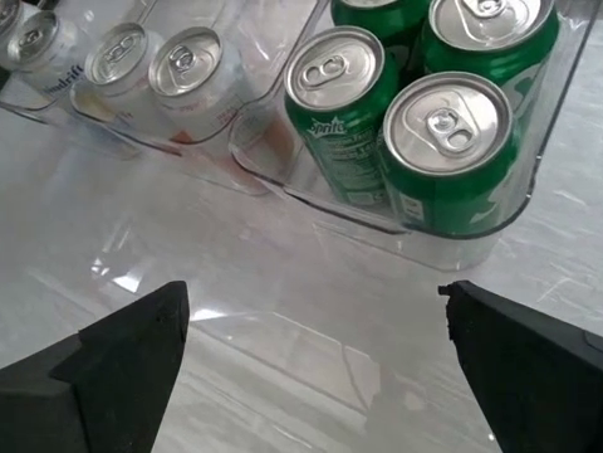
1. distance camera the spot at pixel (466, 218)
(Unit: millimetres)
~203 mm
2. I want to know how far the spot at pixel (295, 425) is from the camera. (Unit: millimetres)
~288 mm
3. Find the depth of the spot at pixel (564, 32). (Unit: millimetres)
~324 mm
4. What is the depth value of the spot at pixel (292, 209) in millimetres?
~347 mm
5. Need to know the nearer one: the spot at pixel (4, 298) or the spot at pixel (378, 125).
the spot at pixel (378, 125)
